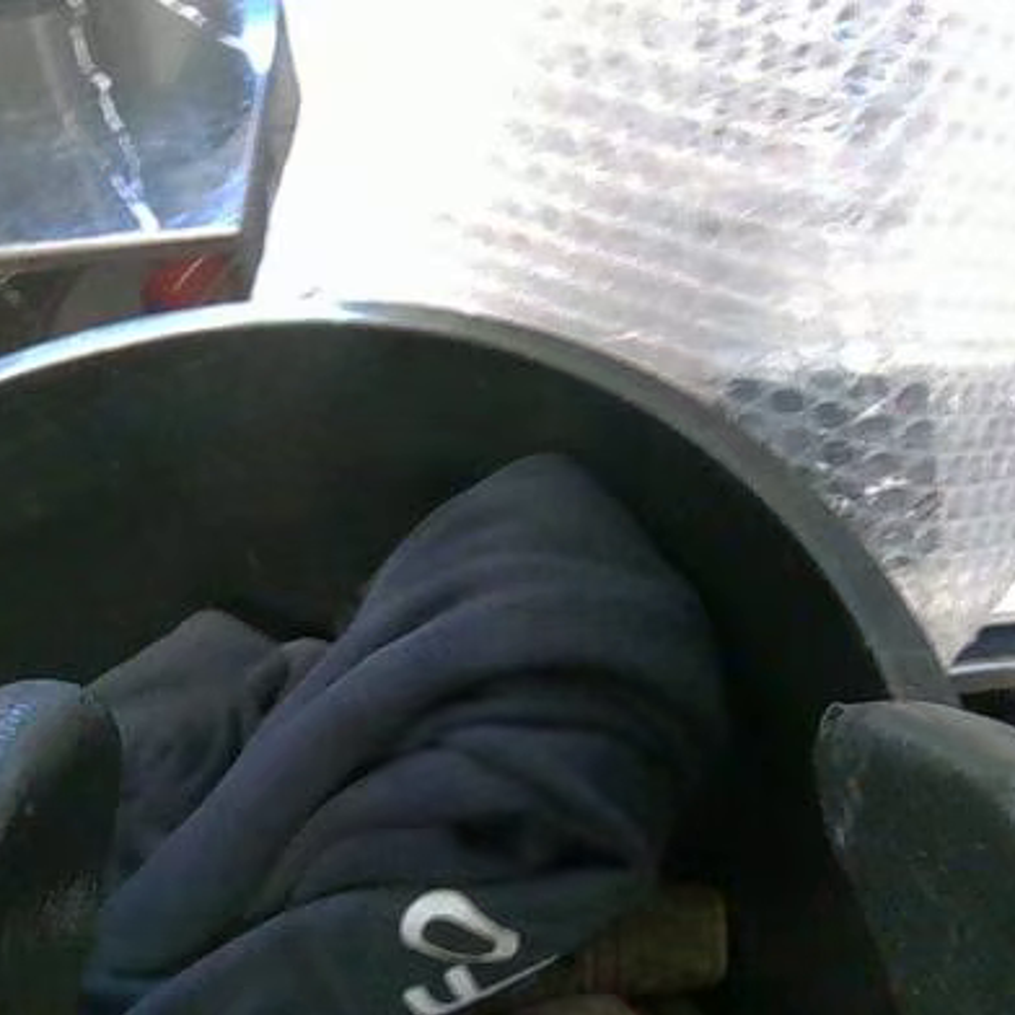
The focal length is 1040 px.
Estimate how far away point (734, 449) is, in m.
0.204
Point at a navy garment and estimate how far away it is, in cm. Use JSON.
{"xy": [503, 736], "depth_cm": 23.3}
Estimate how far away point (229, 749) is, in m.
0.322
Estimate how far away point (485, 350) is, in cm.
22.3
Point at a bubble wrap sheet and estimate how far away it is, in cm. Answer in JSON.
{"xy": [889, 226], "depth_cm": 21.4}
